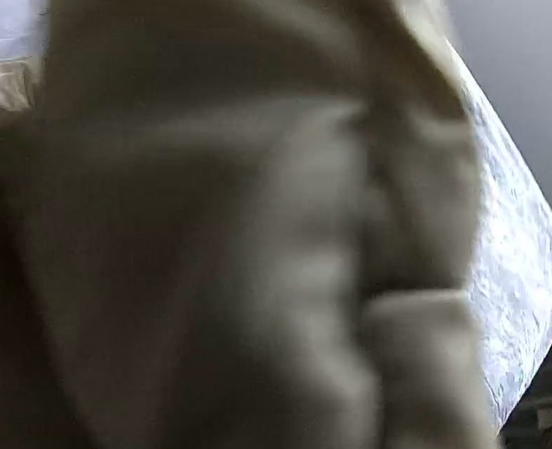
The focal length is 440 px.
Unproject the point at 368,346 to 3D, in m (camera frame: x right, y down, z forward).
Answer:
(0.014, 0.018, 0.062)

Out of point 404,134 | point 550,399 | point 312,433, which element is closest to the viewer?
point 312,433

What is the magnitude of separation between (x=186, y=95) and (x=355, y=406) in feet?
0.174

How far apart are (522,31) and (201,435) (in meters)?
1.230

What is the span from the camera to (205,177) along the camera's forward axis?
2.42 inches

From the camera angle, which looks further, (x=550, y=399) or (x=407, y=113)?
(x=550, y=399)

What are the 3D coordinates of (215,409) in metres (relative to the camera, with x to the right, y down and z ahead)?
(-0.009, 0.026, 0.058)

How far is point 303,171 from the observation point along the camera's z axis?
0.065m

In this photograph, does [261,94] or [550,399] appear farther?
[550,399]

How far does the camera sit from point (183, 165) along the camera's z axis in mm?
62

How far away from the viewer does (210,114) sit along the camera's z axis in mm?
66

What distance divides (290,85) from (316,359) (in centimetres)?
4.3

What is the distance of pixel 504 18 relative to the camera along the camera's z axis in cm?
94.6

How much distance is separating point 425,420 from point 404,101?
54mm

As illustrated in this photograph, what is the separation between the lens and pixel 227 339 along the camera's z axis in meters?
0.058

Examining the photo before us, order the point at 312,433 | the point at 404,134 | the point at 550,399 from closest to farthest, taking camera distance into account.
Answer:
1. the point at 312,433
2. the point at 404,134
3. the point at 550,399

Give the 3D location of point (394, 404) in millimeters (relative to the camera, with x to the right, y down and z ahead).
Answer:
(17, 25, 58)

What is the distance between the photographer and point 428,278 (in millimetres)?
68

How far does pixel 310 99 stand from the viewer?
70 millimetres

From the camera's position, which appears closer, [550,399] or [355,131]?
[355,131]

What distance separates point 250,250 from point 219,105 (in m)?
0.024

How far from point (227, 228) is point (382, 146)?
3.1 centimetres

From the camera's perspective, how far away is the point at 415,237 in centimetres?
6.9
